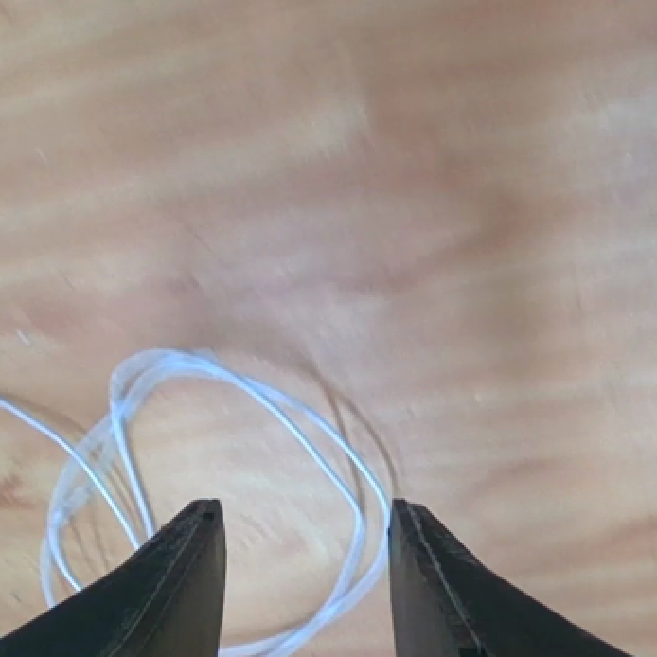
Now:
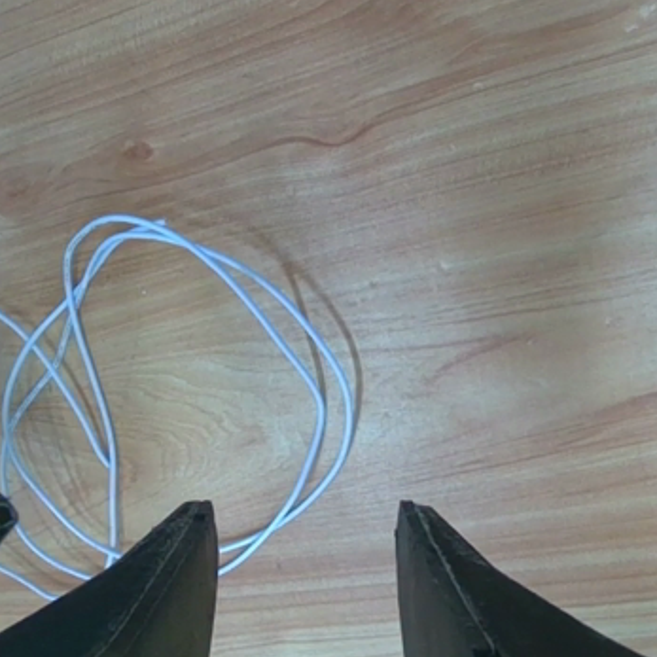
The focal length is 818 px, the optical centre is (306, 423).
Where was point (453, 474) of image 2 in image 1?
hidden
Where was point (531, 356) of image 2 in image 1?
[557, 479]
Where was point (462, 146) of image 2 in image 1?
[497, 295]
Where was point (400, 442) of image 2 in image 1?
hidden
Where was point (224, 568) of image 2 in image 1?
out of view
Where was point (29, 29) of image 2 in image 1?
[78, 168]
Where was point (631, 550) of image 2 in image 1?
[647, 648]
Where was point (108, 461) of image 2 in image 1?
hidden
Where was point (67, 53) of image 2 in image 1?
[115, 193]
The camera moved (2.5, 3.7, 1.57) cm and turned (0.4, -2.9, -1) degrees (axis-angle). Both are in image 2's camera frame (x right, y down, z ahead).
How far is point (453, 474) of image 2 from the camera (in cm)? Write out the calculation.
In image 1: hidden, so can't triangulate
Estimated depth ≈ 23.6 cm
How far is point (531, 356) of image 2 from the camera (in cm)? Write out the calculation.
In image 1: (557, 479)
Lens distortion: small
Corrected for the turn = (557, 479) rotated by (-0.4, 2.9, 1) degrees = (602, 491)
Disparity in y = 491 - 356 = 135 px
Pixels from centre = 491 - 423 = 68 px
Depth = (focal length * move down - pixels from centre * move ahead) / disparity = (818 * 3.7 - 68 * 1.57) / 135 = (3026.6 - 106.76) / 135 = 2919.84 / 135 = 21.6 cm
